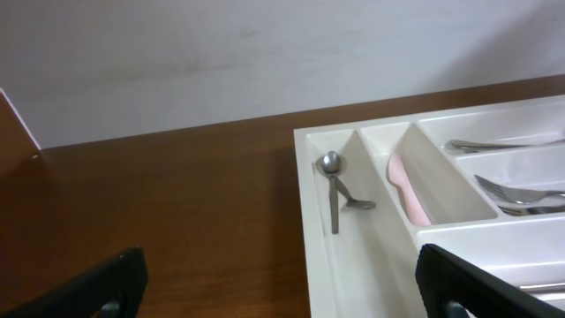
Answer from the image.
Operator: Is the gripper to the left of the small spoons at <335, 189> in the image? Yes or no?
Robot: Yes.
